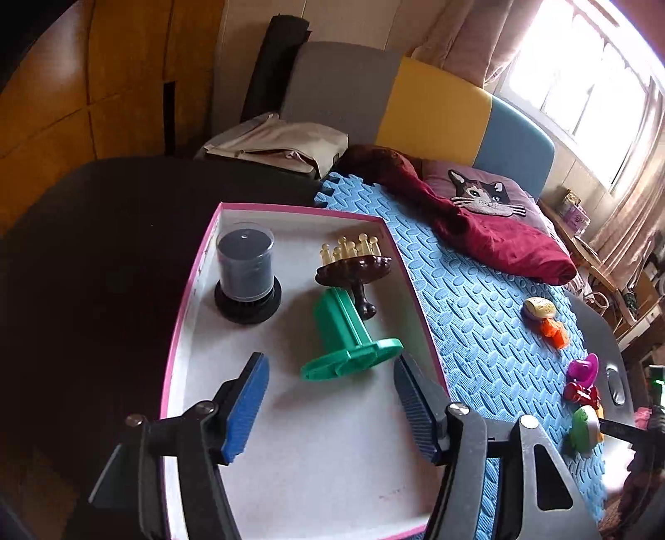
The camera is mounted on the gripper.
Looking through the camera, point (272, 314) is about 20.7 centimeters away.
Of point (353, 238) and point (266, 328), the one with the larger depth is point (353, 238).
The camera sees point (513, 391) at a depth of 20.9 centimeters.
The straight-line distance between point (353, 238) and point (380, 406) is 18.8 centimeters.
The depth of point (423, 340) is 19.6 centimeters.
